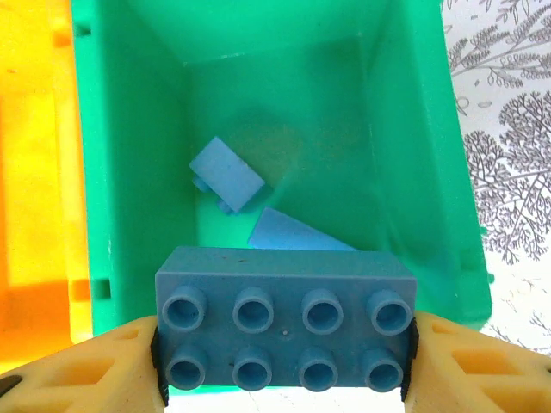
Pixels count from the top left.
The orange-yellow plastic bin located at column 45, row 292 doesn't move. Which way, right or left, does the blue brick located at column 278, row 231 need to travel in the image to reach it?
left
Which vertical direction in the image is the blue lego located at column 253, row 320 from the blue brick located at column 278, row 231? Answer up or down.
down
Which way across the photo must the orange-yellow plastic bin located at column 45, row 292 be dragged so that it reaches the blue lego located at column 253, row 320? Answer right or left.
right
Does the blue lego located at column 253, row 320 lie farther from the camera than the blue brick located at column 278, row 231, or closer to it?
closer
which direction in depth does the orange-yellow plastic bin located at column 45, row 292 travel to get to the blue lego located at column 253, row 320: farther from the camera or closer to it?
closer
